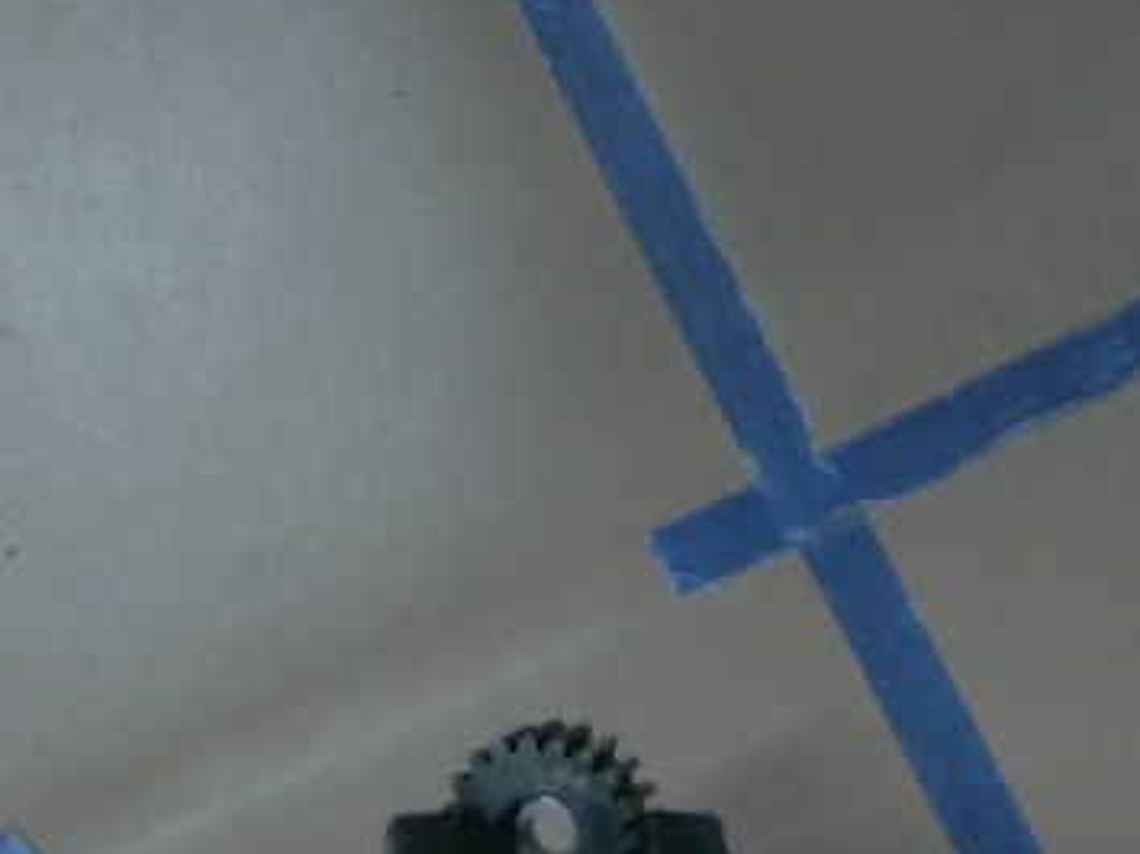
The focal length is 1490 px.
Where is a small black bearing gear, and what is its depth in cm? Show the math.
Position in the image: (549, 797)
Endpoints: (468, 834), (645, 834)
Size in pixels = 645 - 468 = 177 px
True size: about 1.8 cm
Distance = focal length * true size / size in pixels = 1490 * 1.8 / 177 = 15.2 cm
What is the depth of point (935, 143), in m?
0.199
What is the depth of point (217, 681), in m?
0.216
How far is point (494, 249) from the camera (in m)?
0.211
